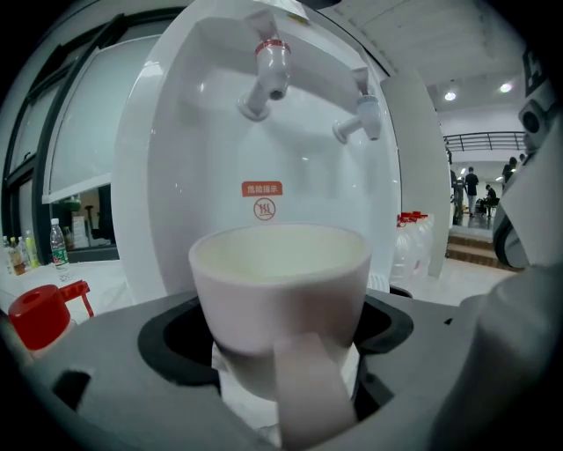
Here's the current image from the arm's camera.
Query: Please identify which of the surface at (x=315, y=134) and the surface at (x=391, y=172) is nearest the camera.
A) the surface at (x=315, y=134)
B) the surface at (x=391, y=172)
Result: A) the surface at (x=315, y=134)
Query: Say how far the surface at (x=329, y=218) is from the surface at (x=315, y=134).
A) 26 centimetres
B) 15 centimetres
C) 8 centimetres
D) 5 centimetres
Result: C) 8 centimetres
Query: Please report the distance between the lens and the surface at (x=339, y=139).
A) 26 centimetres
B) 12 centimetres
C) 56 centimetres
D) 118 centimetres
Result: B) 12 centimetres
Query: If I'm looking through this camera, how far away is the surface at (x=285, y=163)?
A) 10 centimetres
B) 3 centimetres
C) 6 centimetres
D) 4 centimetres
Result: A) 10 centimetres
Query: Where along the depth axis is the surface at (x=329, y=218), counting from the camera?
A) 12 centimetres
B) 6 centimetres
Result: A) 12 centimetres
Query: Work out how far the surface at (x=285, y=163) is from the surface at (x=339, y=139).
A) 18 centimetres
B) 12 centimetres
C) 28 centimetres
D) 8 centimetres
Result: D) 8 centimetres
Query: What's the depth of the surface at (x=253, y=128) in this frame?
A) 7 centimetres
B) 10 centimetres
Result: B) 10 centimetres
